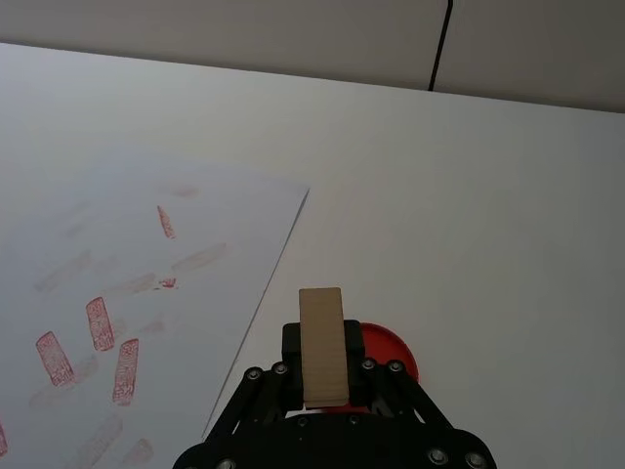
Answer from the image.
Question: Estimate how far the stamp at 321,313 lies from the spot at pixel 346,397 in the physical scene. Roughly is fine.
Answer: 34mm

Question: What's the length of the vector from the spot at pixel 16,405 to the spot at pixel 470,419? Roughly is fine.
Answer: 271mm

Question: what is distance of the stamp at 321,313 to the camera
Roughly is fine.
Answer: 160mm

